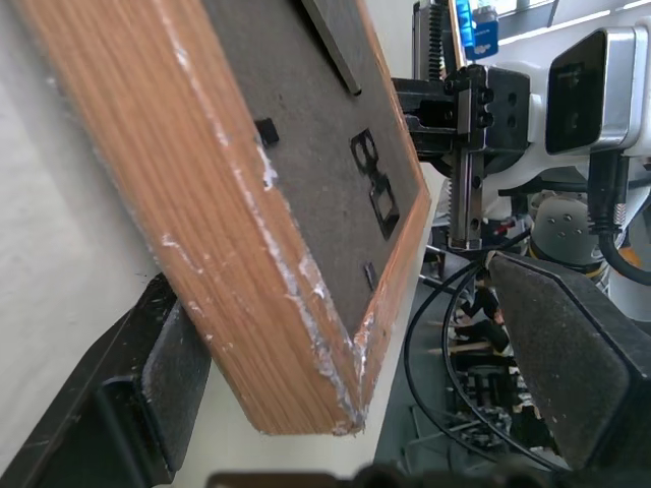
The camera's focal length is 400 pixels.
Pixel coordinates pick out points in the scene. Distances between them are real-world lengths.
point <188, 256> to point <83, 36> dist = 4 cm
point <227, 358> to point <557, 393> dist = 6 cm
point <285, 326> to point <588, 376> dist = 5 cm
